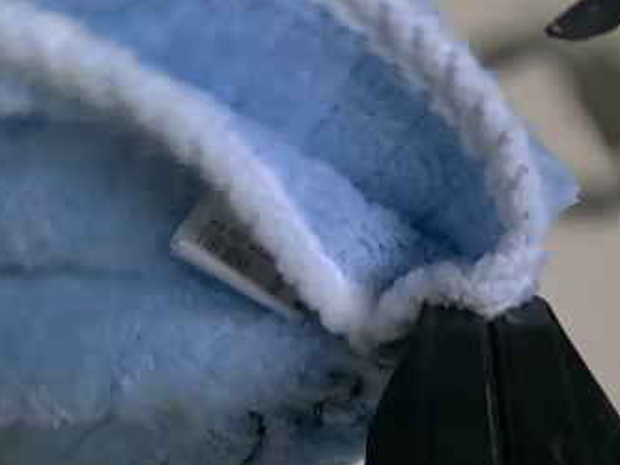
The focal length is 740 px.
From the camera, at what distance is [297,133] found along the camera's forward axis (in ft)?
0.403

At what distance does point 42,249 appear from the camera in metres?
0.126

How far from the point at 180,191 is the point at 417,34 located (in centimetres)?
4.5

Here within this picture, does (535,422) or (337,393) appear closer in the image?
(535,422)

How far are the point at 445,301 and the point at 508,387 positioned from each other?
0.066 ft

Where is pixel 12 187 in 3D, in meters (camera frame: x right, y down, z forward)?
(-0.047, -0.007, 0.124)

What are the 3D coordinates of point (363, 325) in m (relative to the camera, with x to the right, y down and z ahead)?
(0.008, 0.014, 0.114)

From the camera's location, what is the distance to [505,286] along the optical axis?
10.5cm

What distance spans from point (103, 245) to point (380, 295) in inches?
1.81

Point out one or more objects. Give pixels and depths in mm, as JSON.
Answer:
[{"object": "small white label", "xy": [238, 254], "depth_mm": 118}]

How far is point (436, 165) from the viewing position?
117mm

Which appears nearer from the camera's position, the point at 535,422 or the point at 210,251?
the point at 535,422

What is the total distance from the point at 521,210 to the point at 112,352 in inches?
2.77

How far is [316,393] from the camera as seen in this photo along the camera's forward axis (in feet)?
0.402

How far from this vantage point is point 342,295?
0.113 m

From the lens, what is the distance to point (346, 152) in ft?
0.400

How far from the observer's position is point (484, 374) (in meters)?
0.092
